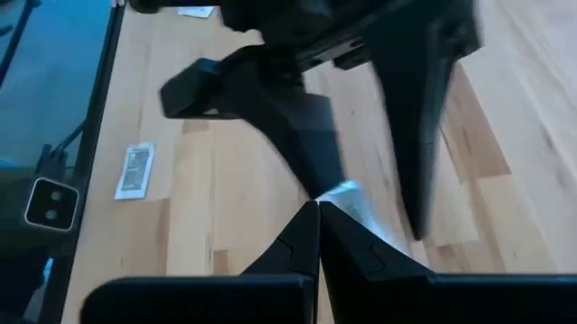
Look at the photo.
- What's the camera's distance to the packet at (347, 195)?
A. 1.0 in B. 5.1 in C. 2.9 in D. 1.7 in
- B.
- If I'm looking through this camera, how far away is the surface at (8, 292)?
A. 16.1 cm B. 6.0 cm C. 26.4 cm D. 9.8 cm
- C.
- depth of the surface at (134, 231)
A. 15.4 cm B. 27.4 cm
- B.
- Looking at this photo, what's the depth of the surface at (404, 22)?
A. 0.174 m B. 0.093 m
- B.
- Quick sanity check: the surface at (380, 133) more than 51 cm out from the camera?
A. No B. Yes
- A.
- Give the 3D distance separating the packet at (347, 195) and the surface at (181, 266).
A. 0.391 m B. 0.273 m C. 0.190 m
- C.
